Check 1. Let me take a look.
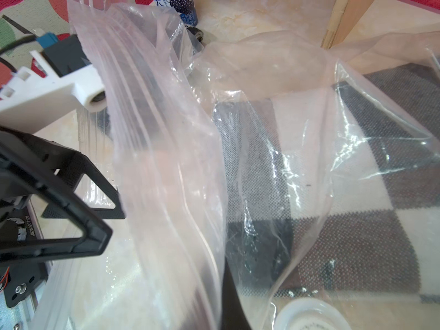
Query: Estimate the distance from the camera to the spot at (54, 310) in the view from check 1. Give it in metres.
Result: 0.279 metres
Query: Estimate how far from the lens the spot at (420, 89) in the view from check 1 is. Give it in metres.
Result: 0.167 metres
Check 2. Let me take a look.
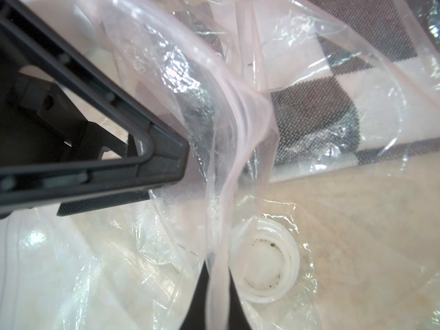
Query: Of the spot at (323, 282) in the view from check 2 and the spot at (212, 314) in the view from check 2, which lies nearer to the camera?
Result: The spot at (212, 314) in the view from check 2
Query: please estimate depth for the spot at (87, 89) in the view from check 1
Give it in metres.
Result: 0.102 metres
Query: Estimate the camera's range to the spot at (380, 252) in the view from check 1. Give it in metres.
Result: 0.144 metres
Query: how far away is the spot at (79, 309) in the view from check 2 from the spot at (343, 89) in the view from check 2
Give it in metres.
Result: 0.321 metres
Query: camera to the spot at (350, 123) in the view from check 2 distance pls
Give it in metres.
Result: 0.129 metres
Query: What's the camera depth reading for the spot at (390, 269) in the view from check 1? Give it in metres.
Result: 0.142 metres
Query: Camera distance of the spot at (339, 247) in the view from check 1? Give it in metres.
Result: 0.150 metres
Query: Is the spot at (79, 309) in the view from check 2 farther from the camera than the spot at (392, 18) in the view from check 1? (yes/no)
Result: No
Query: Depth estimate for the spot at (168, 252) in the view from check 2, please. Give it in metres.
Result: 0.212 metres
